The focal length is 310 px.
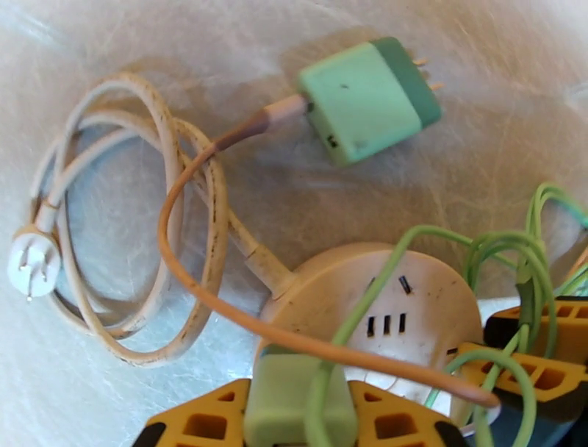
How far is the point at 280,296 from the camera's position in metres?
0.111

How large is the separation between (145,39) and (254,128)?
0.294 feet

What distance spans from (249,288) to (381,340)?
0.202 ft

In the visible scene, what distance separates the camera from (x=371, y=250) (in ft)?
0.349

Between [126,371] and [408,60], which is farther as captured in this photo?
[126,371]

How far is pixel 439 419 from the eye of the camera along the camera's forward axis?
0.200 ft

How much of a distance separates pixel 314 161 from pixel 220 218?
4.7 centimetres

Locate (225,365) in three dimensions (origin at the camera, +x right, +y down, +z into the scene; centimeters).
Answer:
(-3.4, 6.3, 14.0)

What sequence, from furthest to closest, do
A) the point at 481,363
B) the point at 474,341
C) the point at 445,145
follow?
1. the point at 445,145
2. the point at 474,341
3. the point at 481,363

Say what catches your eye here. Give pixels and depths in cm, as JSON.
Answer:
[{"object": "round socket", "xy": [434, 308], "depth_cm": 10.5}, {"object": "plug", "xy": [291, 386], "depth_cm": 6.9}]

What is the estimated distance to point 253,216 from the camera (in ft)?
0.432

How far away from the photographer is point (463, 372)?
9.0cm

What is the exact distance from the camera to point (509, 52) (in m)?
0.121

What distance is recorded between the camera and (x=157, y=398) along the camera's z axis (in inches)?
5.60

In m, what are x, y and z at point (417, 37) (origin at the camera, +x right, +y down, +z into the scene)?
(0.061, -0.101, 0.121)

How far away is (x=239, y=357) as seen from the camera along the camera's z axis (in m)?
0.139

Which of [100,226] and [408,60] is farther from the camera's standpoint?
[100,226]

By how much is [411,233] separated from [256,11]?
128mm
